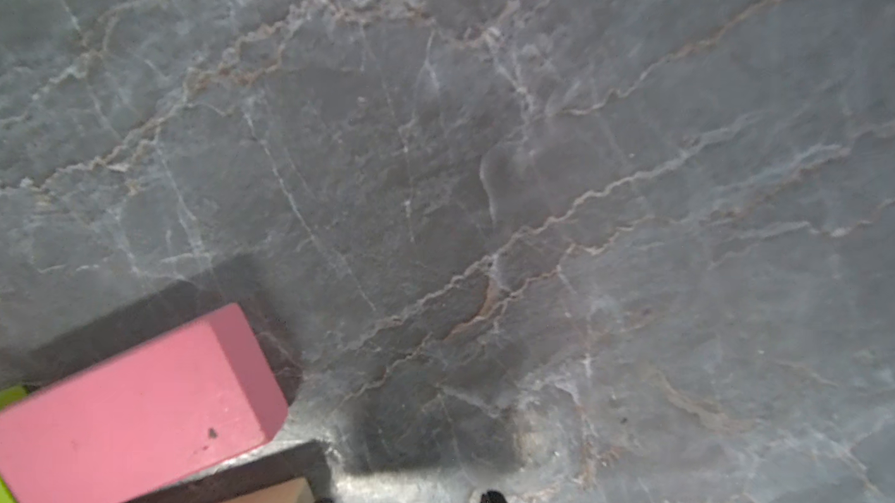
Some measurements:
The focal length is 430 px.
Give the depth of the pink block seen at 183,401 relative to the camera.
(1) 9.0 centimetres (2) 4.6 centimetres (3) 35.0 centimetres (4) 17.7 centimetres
1
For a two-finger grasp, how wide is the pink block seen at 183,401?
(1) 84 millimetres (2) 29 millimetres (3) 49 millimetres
2
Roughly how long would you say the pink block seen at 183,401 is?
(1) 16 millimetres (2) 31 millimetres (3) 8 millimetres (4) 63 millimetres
4
